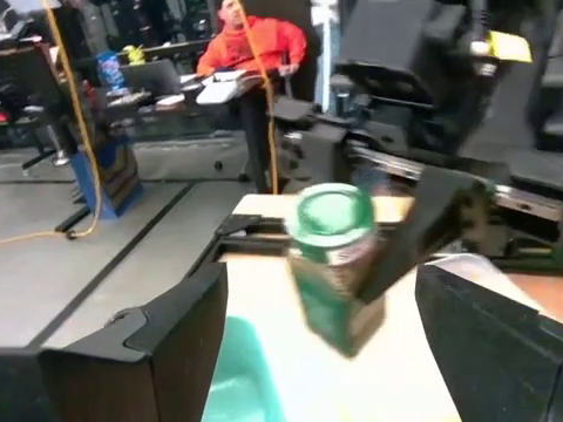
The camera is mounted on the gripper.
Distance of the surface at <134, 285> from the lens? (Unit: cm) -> Around 188.4 cm.
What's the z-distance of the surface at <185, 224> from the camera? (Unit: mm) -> I'd say 2321 mm.
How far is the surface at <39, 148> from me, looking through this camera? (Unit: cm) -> Its depth is about 374.0 cm.
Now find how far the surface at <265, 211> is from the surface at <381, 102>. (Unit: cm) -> Roughly 43.8 cm in a straight line.
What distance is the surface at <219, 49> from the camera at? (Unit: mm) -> Depth: 2113 mm.
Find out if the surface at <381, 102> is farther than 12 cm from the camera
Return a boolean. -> True
